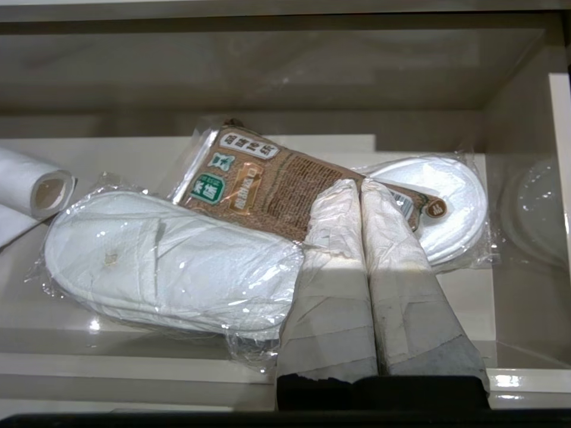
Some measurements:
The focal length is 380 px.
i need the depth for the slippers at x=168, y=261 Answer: 337 mm
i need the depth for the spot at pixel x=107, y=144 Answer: 494 mm
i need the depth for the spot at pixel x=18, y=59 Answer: 383 mm
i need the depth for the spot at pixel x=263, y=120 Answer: 474 mm
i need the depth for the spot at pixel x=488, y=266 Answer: 404 mm
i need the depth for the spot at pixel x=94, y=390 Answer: 280 mm
